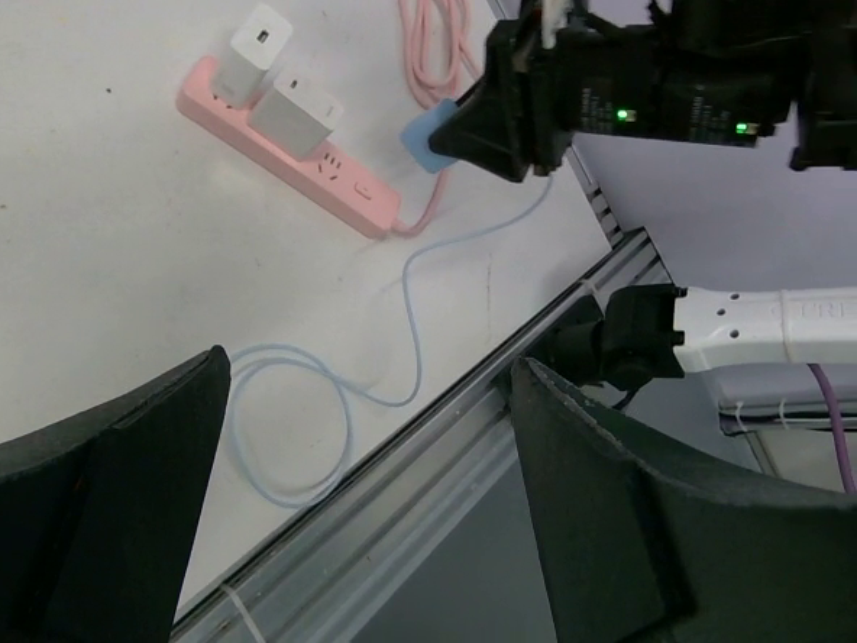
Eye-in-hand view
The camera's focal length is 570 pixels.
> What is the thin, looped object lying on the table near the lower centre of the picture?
It is a light blue cable.
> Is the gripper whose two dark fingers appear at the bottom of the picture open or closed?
The gripper is open.
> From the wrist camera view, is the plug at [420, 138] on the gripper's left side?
nope
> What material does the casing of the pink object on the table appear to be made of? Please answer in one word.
Plastic.
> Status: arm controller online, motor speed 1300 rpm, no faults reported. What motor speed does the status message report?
The status message reports a motor speed of 1300 rpm.
